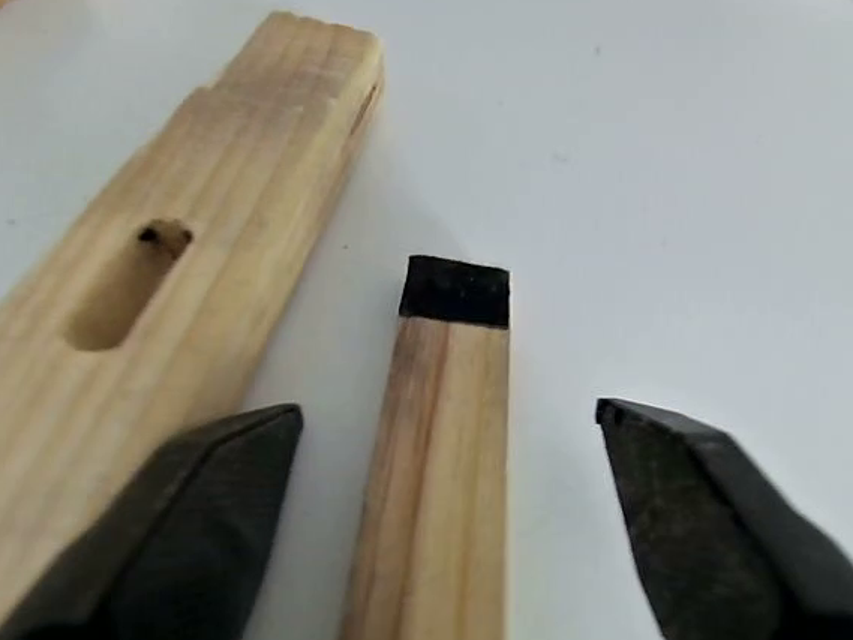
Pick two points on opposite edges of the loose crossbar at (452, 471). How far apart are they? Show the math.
Actual span ≈ 2.8 cm
Edges: (370, 471), (506, 472)
Span in the image = √((506 − 370)² + (472 − 471)²) = 136 px
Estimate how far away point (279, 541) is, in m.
0.095
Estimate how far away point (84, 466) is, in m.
0.079
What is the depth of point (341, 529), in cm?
9.8
